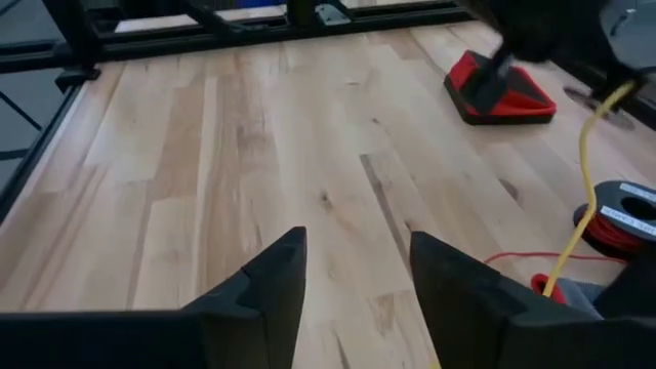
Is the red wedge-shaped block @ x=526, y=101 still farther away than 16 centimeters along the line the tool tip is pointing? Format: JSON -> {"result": true}
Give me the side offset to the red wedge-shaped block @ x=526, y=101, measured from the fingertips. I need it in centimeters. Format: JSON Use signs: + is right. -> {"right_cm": 22.7}
